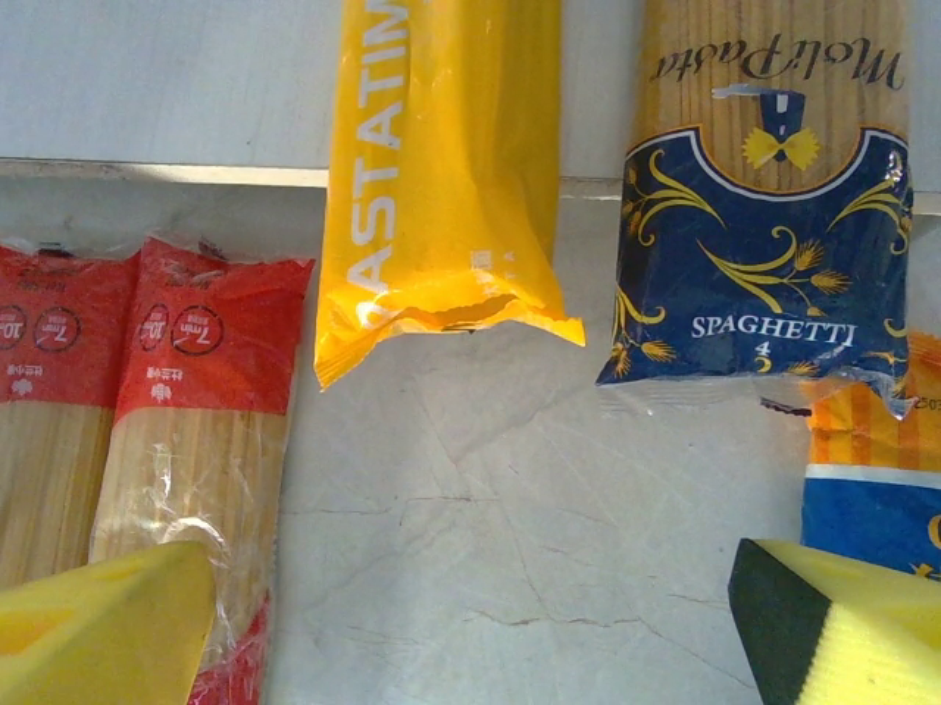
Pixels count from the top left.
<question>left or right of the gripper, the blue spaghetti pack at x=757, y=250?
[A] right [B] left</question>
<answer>A</answer>
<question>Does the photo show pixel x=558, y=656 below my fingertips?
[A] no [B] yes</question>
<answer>B</answer>
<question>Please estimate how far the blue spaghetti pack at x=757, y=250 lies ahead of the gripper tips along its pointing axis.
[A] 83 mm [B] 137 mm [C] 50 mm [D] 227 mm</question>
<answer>A</answer>
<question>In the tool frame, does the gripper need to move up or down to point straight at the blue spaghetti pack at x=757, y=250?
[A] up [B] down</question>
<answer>A</answer>
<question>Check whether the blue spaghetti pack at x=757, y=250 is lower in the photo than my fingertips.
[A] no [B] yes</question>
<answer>A</answer>
